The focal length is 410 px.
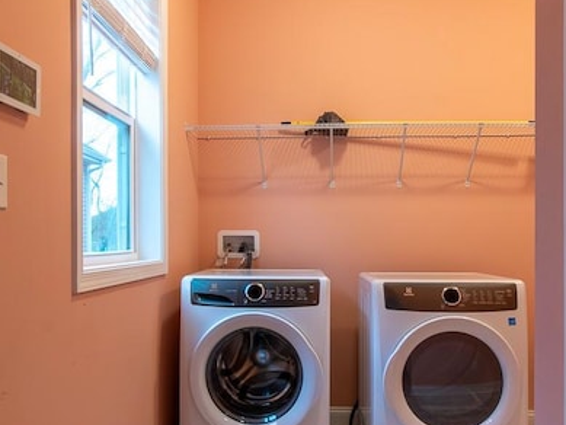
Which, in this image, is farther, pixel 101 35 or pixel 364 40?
pixel 364 40

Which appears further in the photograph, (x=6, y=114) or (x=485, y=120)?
(x=485, y=120)

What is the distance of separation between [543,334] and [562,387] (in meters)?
0.13

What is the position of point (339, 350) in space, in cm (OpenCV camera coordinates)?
(33, 80, 227)

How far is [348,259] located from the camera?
7.62 feet

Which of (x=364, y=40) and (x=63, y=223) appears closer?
(x=63, y=223)

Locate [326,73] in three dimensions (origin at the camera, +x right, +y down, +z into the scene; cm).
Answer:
(27, -78, 245)

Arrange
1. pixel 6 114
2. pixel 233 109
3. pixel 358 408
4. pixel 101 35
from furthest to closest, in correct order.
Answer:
pixel 233 109, pixel 358 408, pixel 101 35, pixel 6 114

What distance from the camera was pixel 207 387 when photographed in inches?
67.0

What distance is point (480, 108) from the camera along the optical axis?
7.51ft

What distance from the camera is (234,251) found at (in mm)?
2396

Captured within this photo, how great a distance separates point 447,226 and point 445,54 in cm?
98

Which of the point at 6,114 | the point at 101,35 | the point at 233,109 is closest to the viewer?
the point at 6,114

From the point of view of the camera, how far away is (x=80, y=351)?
49.7 inches

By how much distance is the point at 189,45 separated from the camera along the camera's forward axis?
2.41m

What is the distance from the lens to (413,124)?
225 cm

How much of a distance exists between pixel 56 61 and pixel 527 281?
2305 mm

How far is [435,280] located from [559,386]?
2.98 feet

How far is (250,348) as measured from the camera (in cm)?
181

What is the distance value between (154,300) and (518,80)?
7.33ft

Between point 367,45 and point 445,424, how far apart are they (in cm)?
203

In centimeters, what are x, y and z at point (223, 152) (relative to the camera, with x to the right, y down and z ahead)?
(-31, -33, 249)

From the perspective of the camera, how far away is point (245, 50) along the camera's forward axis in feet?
8.30
